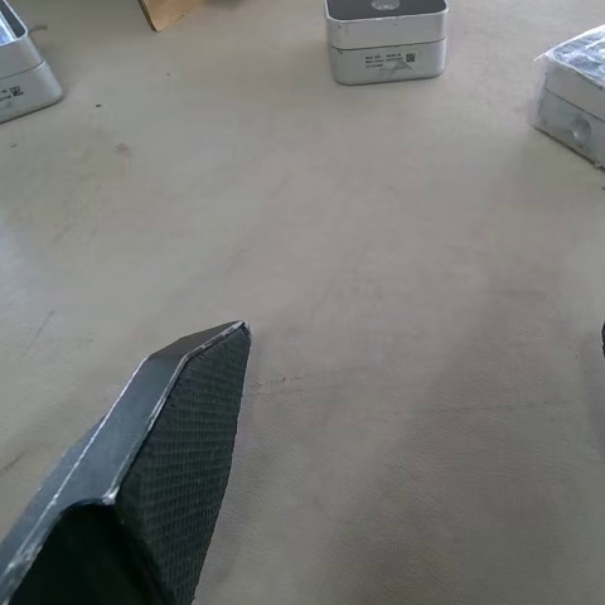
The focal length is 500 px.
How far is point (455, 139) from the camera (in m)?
0.17
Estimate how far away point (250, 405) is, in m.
0.10
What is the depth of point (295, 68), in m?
0.19
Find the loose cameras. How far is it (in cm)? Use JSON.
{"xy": [387, 37], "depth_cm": 16.6}
